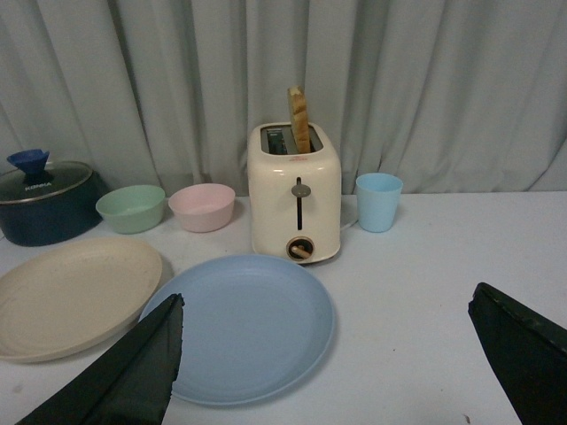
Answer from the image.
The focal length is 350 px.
On the horizontal axis of the image, the gripper is positioned relative to the blue plate at (259, 316) on the right.
Vertical direction of the blue plate at (259, 316) from the toaster at (294, 186) in the frame: down
